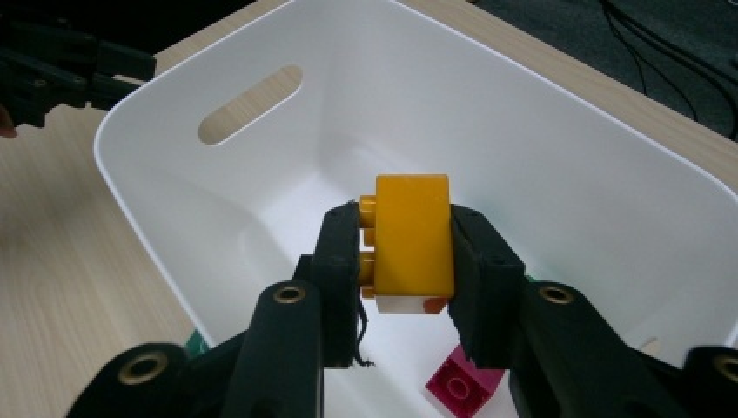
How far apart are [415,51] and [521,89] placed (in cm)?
7.3

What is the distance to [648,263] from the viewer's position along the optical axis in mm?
186

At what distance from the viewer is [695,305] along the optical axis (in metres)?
0.148

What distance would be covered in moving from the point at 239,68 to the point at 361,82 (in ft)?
0.303

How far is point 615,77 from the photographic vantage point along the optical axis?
1.261m

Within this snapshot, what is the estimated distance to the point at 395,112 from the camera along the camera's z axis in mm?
288

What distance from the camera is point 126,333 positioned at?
0.284m

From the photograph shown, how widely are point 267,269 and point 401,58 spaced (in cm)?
18.4

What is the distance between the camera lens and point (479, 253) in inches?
3.06

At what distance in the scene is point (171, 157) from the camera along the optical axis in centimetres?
23.1

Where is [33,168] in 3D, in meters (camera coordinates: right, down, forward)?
(-0.332, -0.040, 0.373)

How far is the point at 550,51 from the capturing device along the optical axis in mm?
405

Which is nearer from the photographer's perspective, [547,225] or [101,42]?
[547,225]

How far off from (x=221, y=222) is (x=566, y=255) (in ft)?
0.797

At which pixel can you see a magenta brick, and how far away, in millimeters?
(462, 382), 226 millimeters

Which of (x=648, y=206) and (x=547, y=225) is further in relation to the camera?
(x=547, y=225)

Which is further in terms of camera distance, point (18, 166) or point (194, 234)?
point (18, 166)

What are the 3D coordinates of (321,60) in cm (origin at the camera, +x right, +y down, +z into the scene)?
(-3.3, -10.5, 26.7)
